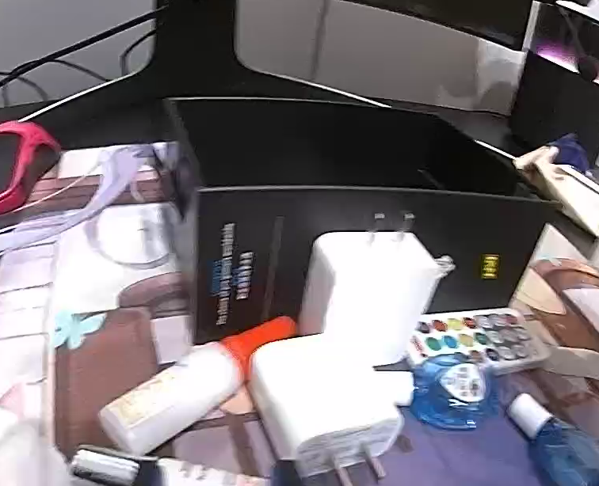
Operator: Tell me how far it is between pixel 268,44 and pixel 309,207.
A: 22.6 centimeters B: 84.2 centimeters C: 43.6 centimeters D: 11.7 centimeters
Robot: C
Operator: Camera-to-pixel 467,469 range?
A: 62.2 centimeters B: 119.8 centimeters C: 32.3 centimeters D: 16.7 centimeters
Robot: D
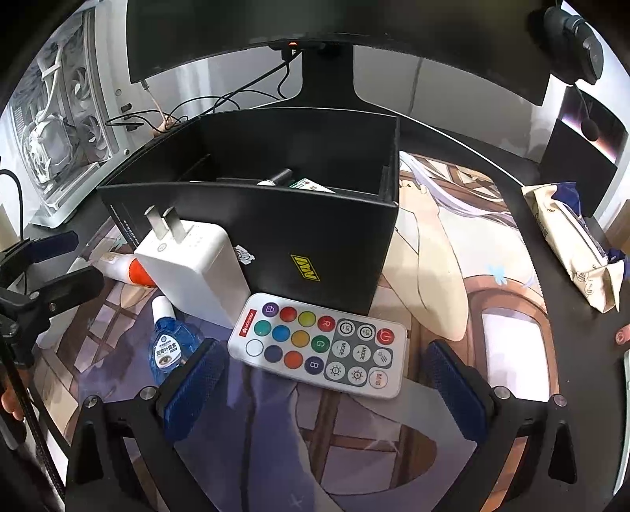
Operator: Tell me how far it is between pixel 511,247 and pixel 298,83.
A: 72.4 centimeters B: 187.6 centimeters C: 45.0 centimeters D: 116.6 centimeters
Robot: C
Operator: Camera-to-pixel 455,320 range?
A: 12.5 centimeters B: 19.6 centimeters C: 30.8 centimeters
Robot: A
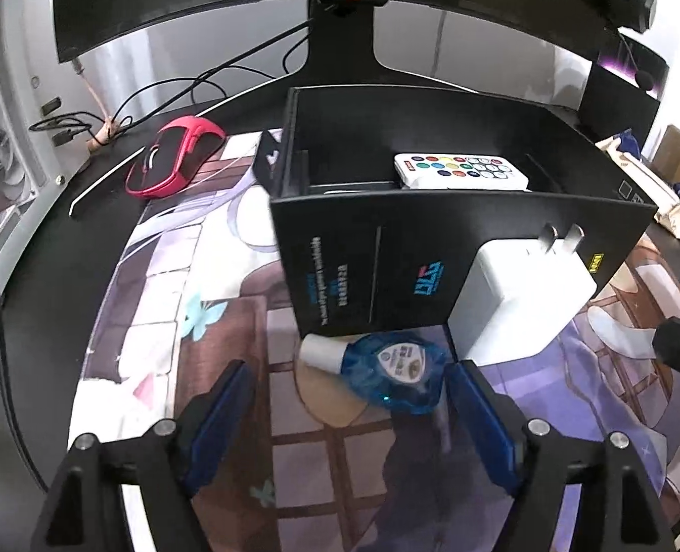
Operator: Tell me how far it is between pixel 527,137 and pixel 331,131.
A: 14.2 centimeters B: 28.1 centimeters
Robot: A
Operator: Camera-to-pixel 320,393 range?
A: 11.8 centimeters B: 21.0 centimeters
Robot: A
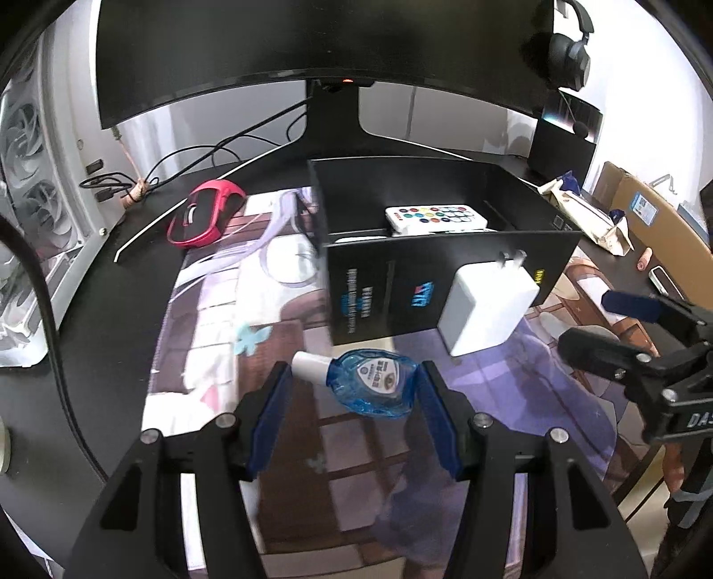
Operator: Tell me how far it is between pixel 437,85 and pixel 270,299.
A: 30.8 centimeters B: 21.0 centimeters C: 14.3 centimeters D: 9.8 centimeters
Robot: A
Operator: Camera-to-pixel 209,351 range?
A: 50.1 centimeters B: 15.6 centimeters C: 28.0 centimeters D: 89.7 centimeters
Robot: B
